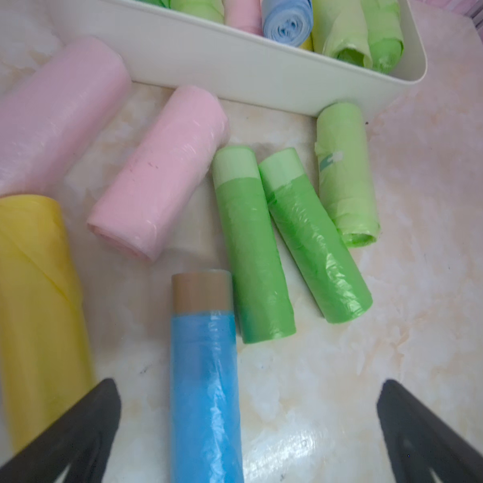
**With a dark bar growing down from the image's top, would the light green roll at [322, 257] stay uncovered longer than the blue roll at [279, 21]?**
yes

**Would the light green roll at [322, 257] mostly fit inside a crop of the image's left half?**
no

